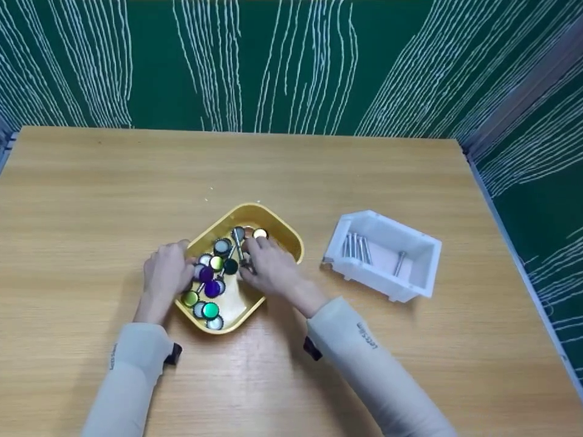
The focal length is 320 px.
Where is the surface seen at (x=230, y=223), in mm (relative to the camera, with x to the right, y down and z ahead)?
(-122, 10, 624)

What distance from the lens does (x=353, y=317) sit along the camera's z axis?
0.445 metres

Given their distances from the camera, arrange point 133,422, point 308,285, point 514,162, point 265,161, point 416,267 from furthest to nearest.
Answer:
point 514,162, point 265,161, point 416,267, point 308,285, point 133,422

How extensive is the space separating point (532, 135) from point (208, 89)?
726mm

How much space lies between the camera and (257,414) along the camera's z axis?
0.497m

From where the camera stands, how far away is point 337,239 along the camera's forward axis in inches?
25.64

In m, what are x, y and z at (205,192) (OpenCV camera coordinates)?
(-0.189, -0.058, 0.691)

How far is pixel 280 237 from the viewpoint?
631 millimetres

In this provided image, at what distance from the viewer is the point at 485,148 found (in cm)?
92.0

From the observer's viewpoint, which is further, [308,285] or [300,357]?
[300,357]

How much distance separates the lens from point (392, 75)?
2.375ft

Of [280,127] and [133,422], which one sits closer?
[133,422]

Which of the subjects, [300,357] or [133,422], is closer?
[133,422]

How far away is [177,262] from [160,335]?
118 mm

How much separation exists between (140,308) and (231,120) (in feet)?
1.636

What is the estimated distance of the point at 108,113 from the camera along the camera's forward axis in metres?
0.700

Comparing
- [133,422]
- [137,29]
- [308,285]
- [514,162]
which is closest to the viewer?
[133,422]

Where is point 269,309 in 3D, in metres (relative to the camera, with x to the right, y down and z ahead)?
(-0.040, 0.165, 0.583)

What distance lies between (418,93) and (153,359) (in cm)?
75.7

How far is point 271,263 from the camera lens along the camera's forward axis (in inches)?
20.30

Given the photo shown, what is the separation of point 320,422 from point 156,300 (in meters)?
0.321

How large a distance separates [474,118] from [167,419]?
92.9cm

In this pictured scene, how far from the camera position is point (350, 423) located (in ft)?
1.739
